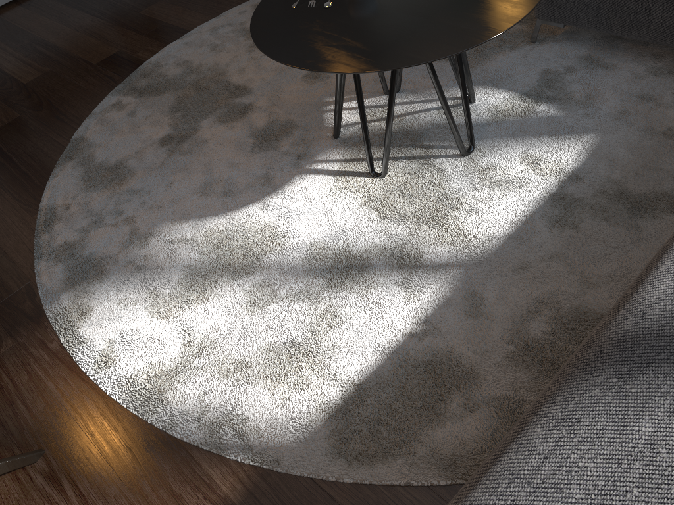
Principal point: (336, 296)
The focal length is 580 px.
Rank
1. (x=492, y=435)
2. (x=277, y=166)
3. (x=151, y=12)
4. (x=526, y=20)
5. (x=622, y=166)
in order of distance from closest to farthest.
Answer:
(x=492, y=435) < (x=622, y=166) < (x=277, y=166) < (x=526, y=20) < (x=151, y=12)

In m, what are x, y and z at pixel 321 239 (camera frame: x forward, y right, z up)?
(1.74, -0.05, 0.17)

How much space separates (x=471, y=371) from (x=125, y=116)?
189 cm

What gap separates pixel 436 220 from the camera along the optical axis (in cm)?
170

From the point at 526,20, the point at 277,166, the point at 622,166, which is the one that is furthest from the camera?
the point at 526,20

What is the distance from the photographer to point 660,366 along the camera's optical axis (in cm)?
83

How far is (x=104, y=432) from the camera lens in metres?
1.46

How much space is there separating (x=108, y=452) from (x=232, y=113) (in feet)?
4.70

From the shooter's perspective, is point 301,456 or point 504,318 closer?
point 301,456

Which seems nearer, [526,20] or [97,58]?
[526,20]

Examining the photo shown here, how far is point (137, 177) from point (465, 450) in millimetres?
1561

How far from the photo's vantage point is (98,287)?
1.79 meters

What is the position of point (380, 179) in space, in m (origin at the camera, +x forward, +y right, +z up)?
(1.87, 0.14, 0.37)

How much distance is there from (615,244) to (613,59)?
91 centimetres

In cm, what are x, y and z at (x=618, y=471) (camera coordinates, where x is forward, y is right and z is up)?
(74, 36, -22)

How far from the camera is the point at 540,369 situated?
133 cm

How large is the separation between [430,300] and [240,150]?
1019mm

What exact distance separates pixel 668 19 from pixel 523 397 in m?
1.37

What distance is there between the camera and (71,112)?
2603mm

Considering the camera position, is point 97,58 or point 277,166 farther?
point 97,58

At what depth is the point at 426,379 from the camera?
1.37 meters

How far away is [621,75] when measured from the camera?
198 centimetres

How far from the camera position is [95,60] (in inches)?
115
